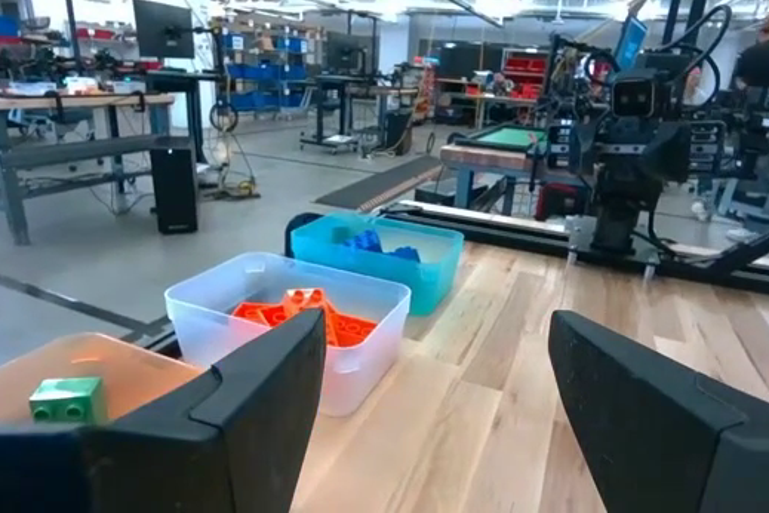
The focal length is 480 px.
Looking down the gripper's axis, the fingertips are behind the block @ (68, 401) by 0.123 meters.
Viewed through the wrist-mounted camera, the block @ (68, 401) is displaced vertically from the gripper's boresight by 0.114 meters down.
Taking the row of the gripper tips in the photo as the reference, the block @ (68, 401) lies below it.
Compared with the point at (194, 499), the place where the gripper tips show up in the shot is higher.
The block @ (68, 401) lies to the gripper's left.
